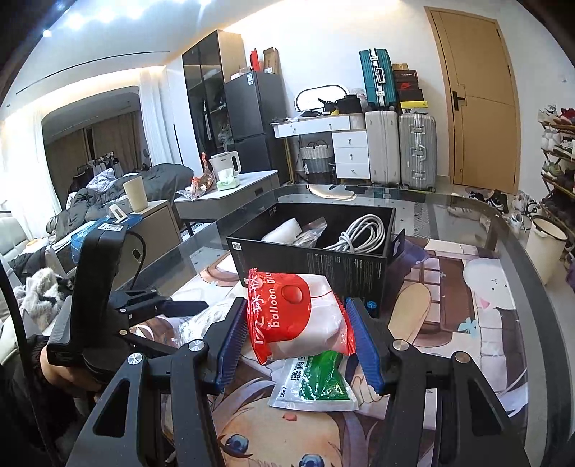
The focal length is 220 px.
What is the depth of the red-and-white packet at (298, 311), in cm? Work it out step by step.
Physical span ~ 5.0 cm
Opposite edges: (246, 317), (343, 307)
Span in pixels = sqrt((343 - 246)**2 + (317 - 307)**2) = 98 px
Depth = focal length * physical span / span in pixels = 220 * 5.0 / 98 = 11.2 cm
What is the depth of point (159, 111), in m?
2.541
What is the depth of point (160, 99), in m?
2.468
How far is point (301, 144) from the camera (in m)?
2.495
